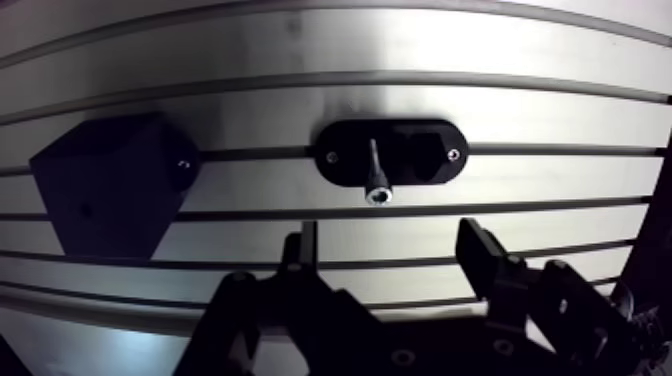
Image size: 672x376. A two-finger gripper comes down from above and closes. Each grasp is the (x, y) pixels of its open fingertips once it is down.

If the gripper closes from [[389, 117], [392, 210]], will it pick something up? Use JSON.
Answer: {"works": true}

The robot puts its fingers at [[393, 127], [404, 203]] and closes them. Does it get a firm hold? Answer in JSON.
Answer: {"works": true}

